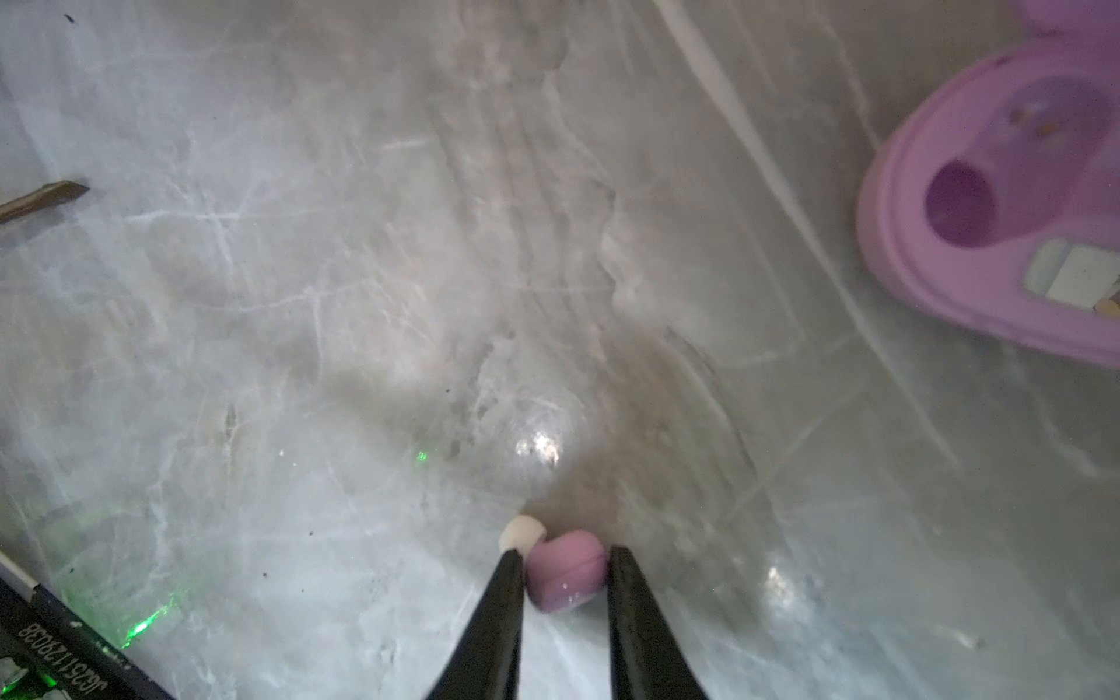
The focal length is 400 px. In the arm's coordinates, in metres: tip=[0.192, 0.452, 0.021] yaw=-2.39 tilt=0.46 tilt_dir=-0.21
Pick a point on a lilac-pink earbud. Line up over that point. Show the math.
Lilac-pink earbud: pixel (567, 579)
Spot straight below the gripper: (554, 573)
Offset right in the image ≈ 0.004 m
Offset up in the image ≈ 0.002 m
Image right, in the arm's axes = (cos(yaw), sin(yaw)) = (cos(-2.39), sin(-2.39)) = (-0.731, -0.683)
Image up, in the arm's axes = (-sin(yaw), cos(yaw)) = (0.683, -0.731)
Move = offset right × image right + offset up × image up = 0.004 × (-0.731, -0.683) + 0.002 × (0.683, -0.731) = (-0.002, -0.004) m
New position = tip + move = (0.192, 0.452) + (-0.002, -0.004) = (0.190, 0.448) m
Distance to move = √((-0.002)² + (-0.004)²) = 0.004 m
Lined up to begin with (within 0.02 m)? 0.004 < 0.02, so yes
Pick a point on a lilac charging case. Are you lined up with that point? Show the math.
Lilac charging case: pixel (1005, 225)
Spot straight below the gripper: (554, 573)
Offset right in the image ≈ 0.079 m
Offset up in the image ≈ 0.071 m
Image right, in the arm's axes = (cos(yaw), sin(yaw)) = (cos(-2.39), sin(-2.39)) = (-0.731, -0.683)
Image up, in the arm's axes = (-sin(yaw), cos(yaw)) = (0.683, -0.731)
Move = offset right × image right + offset up × image up = 0.079 × (-0.731, -0.683) + 0.071 × (0.683, -0.731) = (-0.009, -0.106) m
New position = tip + move = (0.192, 0.452) + (-0.009, -0.106) = (0.183, 0.346) m
Distance to move = √((-0.009)² + (-0.106)²) = 0.106 m
Lined up (within 0.02 m)? 0.106 ≥ 0.02, so no
